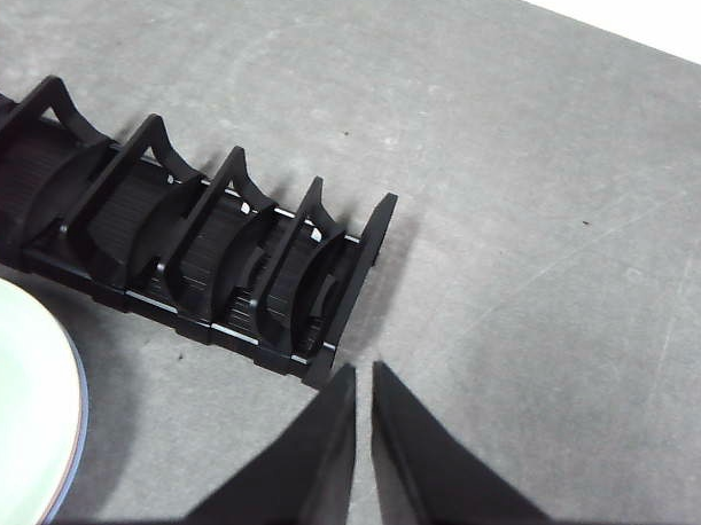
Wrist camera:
camera depth of point [607, 98]: 54.1 cm
measured distance point [244, 516] to point [370, 304]: 32.0 cm
nearest to cam (point [168, 65]|point [244, 516]): Point [244, 516]
point [617, 153] depth (from camera): 50.2 cm
depth at point [651, 132]: 52.4 cm
lens-to-point [610, 138] distance: 51.2 cm
lens-to-point [370, 304] distance: 38.6 cm
point [607, 98] ↔ point [651, 132] distance: 5.7 cm
